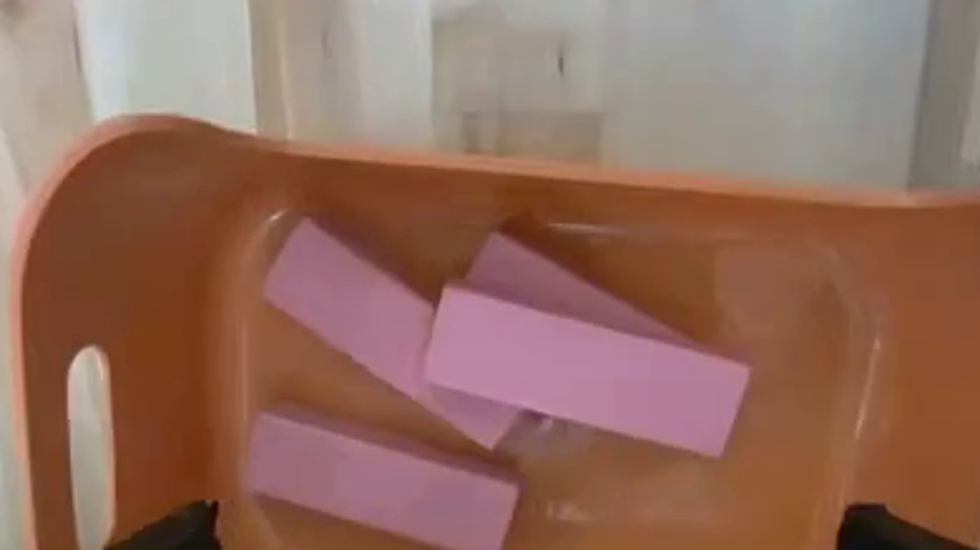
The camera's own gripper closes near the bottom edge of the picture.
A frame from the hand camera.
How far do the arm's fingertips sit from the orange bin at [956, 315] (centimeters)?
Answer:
12.9 cm
